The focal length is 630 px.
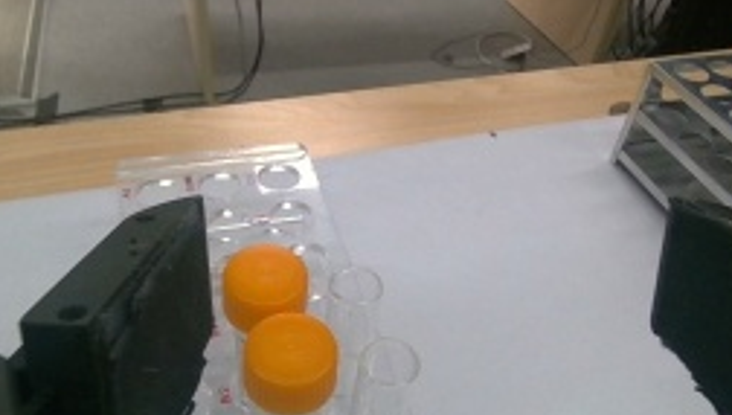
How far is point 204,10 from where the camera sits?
5.054ft

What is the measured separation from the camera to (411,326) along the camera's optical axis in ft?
0.97

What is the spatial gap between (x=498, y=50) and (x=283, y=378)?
79.56 inches

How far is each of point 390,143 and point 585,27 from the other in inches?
64.93

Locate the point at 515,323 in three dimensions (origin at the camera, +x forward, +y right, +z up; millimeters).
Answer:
(304, 72, -56)

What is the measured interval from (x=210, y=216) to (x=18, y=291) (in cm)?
12.1

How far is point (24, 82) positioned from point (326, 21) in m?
0.92

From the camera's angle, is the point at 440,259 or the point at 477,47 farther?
the point at 477,47

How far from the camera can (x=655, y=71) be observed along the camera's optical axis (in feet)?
1.20

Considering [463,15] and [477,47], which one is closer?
[477,47]

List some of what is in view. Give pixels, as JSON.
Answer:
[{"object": "clear rack", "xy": [233, 187]}]

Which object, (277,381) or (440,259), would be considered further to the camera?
(440,259)

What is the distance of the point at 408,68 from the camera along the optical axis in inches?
74.29

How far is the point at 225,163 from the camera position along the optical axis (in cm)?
26.1

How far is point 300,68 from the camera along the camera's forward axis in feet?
6.00

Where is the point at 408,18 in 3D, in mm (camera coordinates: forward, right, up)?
(2160, 143, 639)

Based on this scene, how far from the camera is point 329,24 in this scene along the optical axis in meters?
2.07

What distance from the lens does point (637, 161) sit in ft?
1.27
